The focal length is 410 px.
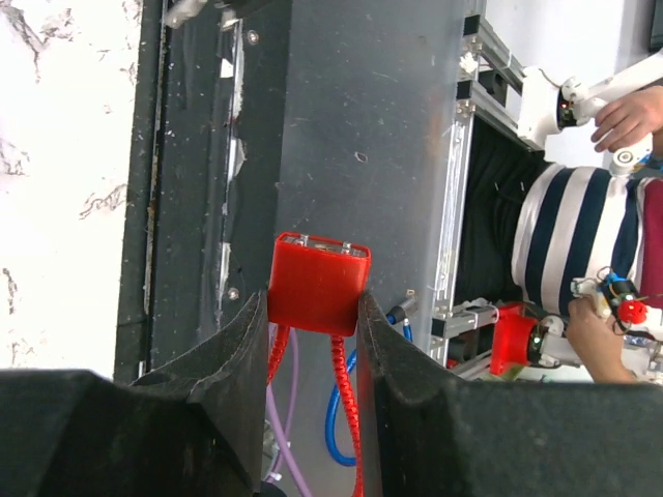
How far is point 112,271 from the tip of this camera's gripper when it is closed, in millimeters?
226

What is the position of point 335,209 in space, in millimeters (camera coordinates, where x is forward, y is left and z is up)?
(492, -1, 53)

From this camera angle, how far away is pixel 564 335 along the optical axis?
897 millimetres

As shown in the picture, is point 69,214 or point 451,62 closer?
point 69,214

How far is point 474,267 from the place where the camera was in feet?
3.075

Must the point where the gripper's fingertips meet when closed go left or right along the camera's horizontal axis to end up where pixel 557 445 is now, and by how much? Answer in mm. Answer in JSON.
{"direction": "right", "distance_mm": 23}

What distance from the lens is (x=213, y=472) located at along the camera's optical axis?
0.214 ft

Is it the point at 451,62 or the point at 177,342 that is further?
the point at 451,62

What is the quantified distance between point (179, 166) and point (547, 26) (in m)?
1.559

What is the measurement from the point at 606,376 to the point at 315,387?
26.69 inches

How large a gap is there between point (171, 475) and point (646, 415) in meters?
0.053

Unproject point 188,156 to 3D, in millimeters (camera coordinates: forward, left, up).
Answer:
(344, 124, 82)

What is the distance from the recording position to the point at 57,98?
26.7cm

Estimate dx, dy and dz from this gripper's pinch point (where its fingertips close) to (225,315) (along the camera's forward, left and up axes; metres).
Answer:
(0.235, 0.097, -0.040)

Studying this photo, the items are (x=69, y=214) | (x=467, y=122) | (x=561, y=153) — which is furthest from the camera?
(x=561, y=153)

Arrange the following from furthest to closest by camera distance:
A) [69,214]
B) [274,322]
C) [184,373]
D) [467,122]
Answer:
[467,122], [69,214], [274,322], [184,373]

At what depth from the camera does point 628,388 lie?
3.2cm

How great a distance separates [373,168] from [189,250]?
28.3 cm

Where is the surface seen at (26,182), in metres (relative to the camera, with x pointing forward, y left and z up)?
(0.260, 0.199, 0.046)

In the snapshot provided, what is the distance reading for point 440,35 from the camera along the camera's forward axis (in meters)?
0.639

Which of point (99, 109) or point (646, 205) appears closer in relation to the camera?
point (99, 109)

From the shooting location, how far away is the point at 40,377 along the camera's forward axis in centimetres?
3.3

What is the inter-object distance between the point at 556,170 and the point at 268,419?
1059 mm

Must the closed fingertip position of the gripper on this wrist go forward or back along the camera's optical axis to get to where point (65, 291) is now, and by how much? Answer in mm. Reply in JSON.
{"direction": "forward", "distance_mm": 135}

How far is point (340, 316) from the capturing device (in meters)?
0.141

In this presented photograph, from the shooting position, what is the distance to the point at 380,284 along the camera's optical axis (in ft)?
1.924

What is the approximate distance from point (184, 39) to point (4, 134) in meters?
0.153
